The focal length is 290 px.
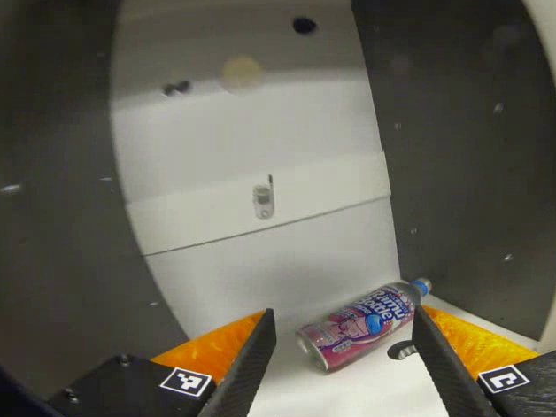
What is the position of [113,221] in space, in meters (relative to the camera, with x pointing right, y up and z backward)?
(-0.147, -0.015, -0.221)

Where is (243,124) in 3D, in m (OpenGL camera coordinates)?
(-0.033, 0.081, -0.235)

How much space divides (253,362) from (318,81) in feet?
0.825

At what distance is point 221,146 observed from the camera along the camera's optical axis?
23.6 centimetres

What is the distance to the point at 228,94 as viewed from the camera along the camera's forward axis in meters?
0.221

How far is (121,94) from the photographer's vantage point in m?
0.193

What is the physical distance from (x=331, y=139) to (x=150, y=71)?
0.183m

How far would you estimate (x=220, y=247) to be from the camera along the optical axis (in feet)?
0.852

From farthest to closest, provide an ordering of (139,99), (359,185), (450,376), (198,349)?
(359,185) > (139,99) > (198,349) > (450,376)

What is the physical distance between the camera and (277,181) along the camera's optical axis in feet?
0.853

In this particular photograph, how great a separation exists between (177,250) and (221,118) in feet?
0.448

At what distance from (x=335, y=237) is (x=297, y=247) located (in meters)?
0.045

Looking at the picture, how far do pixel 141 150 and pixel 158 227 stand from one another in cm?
7.6

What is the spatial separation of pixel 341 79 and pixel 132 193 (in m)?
0.226

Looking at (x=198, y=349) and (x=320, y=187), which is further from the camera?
(x=320, y=187)

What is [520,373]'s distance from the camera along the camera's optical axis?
0.050 m

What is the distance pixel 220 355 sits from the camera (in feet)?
0.341

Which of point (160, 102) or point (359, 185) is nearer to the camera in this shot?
point (160, 102)

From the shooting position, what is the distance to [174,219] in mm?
242

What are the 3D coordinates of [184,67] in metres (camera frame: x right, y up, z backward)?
(-0.084, 0.125, -0.197)

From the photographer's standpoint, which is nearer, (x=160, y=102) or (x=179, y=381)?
(x=179, y=381)

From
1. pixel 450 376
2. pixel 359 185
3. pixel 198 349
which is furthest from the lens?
pixel 359 185

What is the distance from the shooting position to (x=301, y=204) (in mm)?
273
